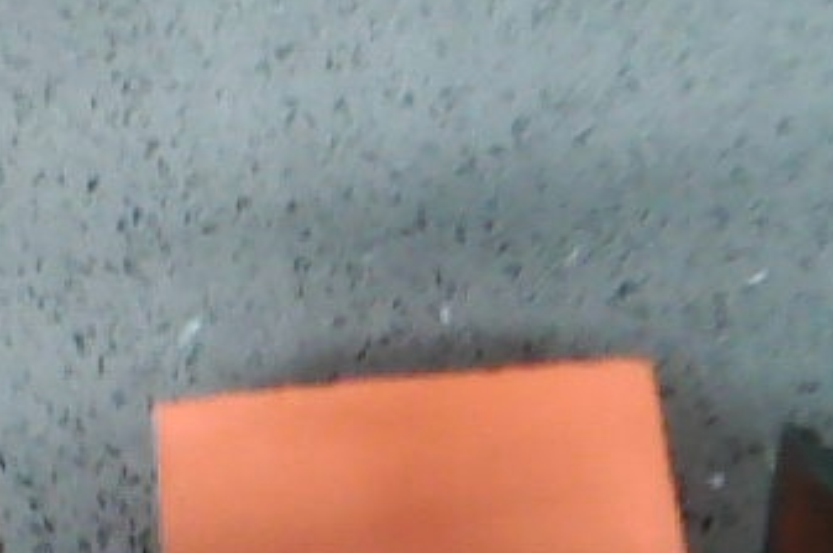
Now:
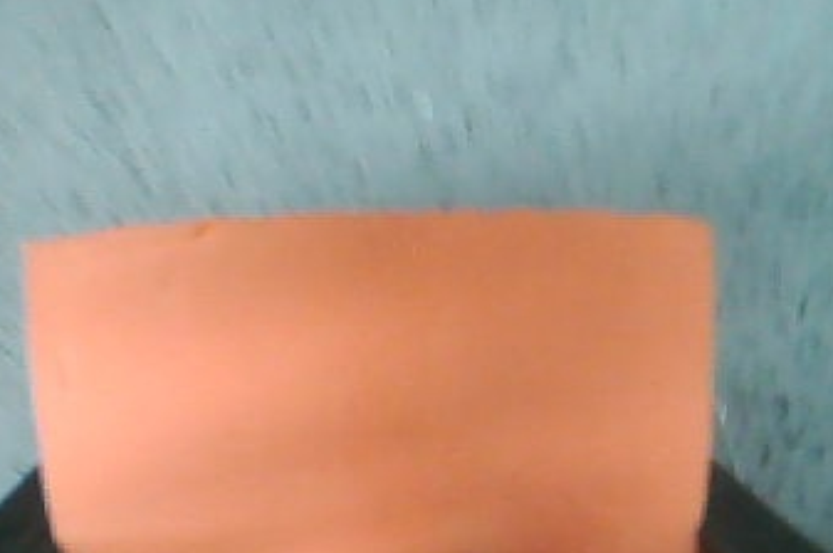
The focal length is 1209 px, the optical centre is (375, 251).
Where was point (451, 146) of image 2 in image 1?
[498, 158]
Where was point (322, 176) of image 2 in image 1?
[357, 177]
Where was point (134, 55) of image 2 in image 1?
[167, 37]
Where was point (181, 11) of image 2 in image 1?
out of view
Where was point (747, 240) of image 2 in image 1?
[815, 282]
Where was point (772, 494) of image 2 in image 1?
out of view
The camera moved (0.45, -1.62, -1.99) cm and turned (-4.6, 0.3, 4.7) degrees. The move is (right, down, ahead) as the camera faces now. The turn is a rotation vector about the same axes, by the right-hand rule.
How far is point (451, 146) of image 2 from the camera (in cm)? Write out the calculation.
Same point in image 1: (498, 158)
Lens distortion: small
With the camera's turn undone = (498, 158) rotated by (4.6, -0.3, -4.7) degrees = (481, 50)
Disparity in y = 50 - 146 = -96 px
Pixels from centre = 50 - 251 = -201 px
Depth = (focal length × move down - pixels from centre × move ahead) / disparity = (1209 × (-1.62) - (-201) × (-1.99)) / (-96) = (-1958.58 - 399.99) / (-96) = -2358.57 / (-96) = 24.6 cm
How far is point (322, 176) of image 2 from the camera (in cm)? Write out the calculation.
Same point in image 1: (357, 177)
Lens distortion: small
With the camera's turn undone = (357, 177) rotated by (4.6, -0.3, -4.7) degrees = (340, 81)
Disparity in y = 81 - 176 = -95 px
Pixels from centre = 81 - 251 = -170 px
Depth = (focal length × move down - pixels from centre × move ahead) / disparity = (1209 × (-1.62) - (-170) × (-1.99)) / (-95) = (-1958.58 - 338.3) / (-95) = -2296.88 / (-95) = 24.2 cm
